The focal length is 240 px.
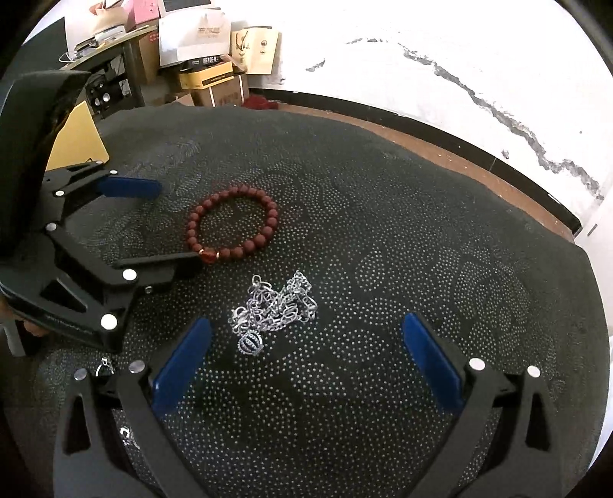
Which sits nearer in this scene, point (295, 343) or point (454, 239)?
point (295, 343)

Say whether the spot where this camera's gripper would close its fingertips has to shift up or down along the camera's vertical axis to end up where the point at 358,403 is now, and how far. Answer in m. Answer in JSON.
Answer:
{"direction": "down", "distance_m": 0.031}

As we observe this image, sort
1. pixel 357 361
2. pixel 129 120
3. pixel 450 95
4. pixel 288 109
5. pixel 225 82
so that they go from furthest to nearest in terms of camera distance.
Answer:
pixel 288 109 > pixel 225 82 > pixel 450 95 > pixel 129 120 > pixel 357 361

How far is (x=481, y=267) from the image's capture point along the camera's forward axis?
0.419 feet

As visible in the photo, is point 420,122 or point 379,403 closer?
point 379,403

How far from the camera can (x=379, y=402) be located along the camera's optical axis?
0.283 ft

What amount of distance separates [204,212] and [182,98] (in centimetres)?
123.7

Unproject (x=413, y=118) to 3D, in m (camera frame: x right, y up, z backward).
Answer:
(0.588, 0.750, -1.068)

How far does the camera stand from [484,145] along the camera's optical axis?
0.917m

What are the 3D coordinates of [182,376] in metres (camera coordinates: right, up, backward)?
(-0.047, -0.046, -0.069)

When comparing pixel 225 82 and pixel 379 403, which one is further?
pixel 225 82

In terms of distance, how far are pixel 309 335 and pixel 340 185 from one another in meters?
0.113

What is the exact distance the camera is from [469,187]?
18.0cm

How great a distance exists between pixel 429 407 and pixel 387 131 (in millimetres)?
1379

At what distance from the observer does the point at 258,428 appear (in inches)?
3.14

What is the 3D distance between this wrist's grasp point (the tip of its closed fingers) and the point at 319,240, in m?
0.045

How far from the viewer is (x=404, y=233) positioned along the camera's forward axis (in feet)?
0.473

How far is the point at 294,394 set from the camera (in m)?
0.090

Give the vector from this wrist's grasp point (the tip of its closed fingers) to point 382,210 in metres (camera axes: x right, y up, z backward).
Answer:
(0.050, 0.065, -0.027)

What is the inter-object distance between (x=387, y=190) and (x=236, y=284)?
0.128 m

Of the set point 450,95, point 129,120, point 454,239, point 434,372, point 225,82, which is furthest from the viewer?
point 225,82

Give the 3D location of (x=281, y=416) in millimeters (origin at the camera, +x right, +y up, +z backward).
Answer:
(-12, -72, -84)

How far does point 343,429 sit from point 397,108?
141.6 cm

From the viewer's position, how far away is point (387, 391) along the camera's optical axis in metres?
0.089

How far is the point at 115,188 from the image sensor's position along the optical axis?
0.443 ft

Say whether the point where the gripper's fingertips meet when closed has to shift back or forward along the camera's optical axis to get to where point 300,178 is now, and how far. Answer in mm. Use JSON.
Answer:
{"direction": "forward", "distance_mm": 46}

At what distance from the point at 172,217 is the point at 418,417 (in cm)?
19.9
